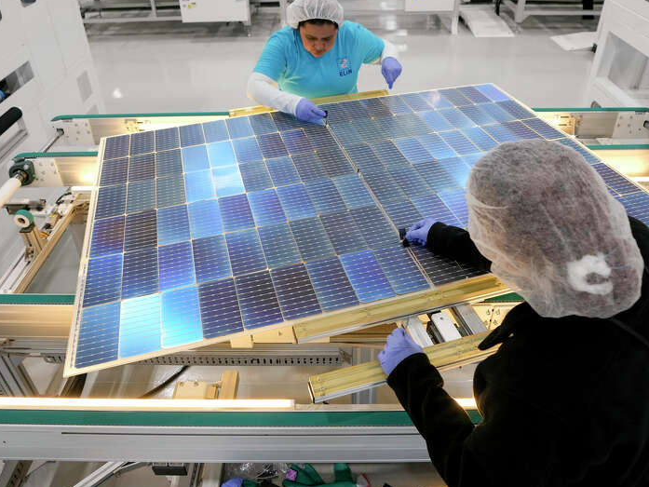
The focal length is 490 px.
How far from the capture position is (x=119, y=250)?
2.04 meters

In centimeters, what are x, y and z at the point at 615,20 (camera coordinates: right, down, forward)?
(260, -200, 433)

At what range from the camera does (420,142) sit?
264 cm

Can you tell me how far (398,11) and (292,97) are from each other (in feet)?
25.9

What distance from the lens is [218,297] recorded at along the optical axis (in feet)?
5.89

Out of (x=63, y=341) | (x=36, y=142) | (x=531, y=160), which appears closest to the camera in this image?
(x=531, y=160)

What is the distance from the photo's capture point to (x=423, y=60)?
26.5 feet

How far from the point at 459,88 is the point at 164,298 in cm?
237

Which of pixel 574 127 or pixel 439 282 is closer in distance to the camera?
pixel 439 282

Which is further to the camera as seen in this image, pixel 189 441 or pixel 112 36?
pixel 112 36

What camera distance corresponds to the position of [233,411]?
1703 millimetres

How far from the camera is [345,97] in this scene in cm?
325

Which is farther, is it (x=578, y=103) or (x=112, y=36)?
(x=112, y=36)

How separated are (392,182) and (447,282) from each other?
2.28 ft

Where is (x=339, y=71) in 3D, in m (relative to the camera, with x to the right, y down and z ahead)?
(0.10, -1.16, 3.31)

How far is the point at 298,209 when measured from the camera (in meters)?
2.19

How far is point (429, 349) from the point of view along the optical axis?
1.69 meters

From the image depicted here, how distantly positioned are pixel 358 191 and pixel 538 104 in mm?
5350

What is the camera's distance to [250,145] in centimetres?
271

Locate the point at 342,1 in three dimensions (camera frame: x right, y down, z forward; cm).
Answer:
(39, -524, 1063)

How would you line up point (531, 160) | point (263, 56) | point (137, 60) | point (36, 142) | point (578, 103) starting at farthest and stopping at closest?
point (137, 60)
point (578, 103)
point (36, 142)
point (263, 56)
point (531, 160)

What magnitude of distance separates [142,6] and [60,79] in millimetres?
6212

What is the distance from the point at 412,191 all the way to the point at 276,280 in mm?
817
